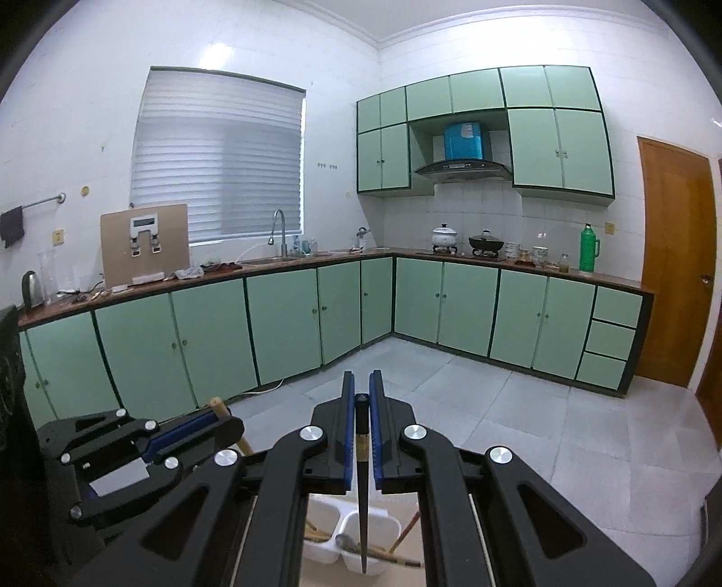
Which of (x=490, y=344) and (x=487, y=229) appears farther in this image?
(x=487, y=229)

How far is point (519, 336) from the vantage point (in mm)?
1749

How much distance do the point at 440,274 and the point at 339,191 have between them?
1.24m

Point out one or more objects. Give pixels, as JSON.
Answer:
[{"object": "sink", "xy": [271, 260]}, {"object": "black chopstick", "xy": [363, 497]}]

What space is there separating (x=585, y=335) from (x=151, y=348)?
254.1 centimetres

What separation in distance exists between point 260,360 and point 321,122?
83.35 inches

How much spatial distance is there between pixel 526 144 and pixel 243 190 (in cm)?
208.6

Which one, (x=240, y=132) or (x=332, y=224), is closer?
(x=240, y=132)

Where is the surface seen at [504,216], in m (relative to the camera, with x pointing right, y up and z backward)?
(1.248, 0.798, -2.100)

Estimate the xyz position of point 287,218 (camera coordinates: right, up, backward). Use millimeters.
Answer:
(-606, 721, -2122)

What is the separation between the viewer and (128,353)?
0.97 meters

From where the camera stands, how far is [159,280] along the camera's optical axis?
46.31 inches

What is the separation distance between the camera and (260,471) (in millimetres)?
67

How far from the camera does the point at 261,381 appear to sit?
1591 mm

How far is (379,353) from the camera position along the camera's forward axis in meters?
2.22

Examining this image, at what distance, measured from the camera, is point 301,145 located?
2047 mm

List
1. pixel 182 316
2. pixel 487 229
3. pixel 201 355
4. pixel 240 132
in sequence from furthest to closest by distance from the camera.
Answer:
pixel 487 229 → pixel 240 132 → pixel 201 355 → pixel 182 316

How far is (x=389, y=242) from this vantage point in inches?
118.73
